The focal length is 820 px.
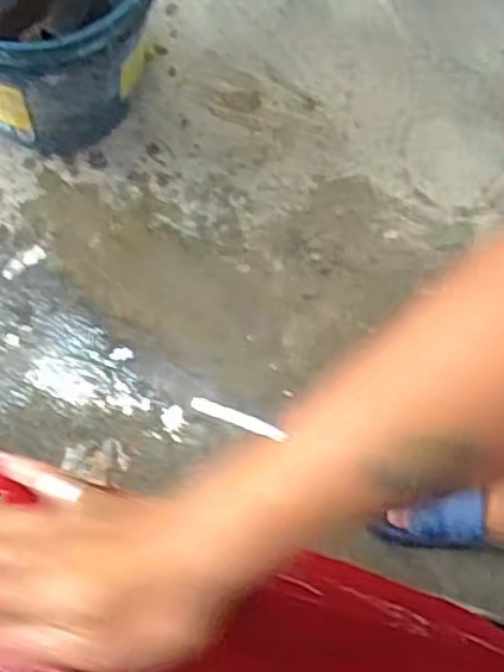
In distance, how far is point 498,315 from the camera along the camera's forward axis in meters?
0.340

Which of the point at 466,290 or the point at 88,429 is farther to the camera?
the point at 88,429

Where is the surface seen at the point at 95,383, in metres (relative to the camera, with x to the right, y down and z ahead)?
(-0.229, 0.069, 1.185)

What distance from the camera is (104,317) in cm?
121.3

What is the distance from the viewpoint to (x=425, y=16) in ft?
4.565

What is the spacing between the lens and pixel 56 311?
1208 mm

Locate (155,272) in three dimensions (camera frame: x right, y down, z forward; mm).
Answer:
(-147, -95, 1235)

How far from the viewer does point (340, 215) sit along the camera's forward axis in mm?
1286

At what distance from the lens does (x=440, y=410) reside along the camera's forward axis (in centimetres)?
34.6

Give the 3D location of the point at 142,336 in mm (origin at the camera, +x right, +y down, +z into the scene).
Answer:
(-164, 1, 1213)

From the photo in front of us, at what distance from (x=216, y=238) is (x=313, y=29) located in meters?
0.393

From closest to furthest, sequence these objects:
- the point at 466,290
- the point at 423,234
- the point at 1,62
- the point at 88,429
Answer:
the point at 466,290 → the point at 1,62 → the point at 88,429 → the point at 423,234

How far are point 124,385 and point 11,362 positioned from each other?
0.169m

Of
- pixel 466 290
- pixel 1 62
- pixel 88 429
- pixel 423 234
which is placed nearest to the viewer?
pixel 466 290

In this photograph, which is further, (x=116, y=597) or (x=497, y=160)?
(x=497, y=160)

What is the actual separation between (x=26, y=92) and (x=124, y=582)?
86.4 centimetres

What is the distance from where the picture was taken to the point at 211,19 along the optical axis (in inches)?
53.52

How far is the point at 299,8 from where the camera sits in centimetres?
137.9

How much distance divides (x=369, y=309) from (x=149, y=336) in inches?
13.03

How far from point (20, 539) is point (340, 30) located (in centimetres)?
115.8

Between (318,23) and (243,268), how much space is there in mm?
439

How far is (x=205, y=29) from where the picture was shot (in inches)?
53.20

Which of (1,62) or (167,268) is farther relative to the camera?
(167,268)
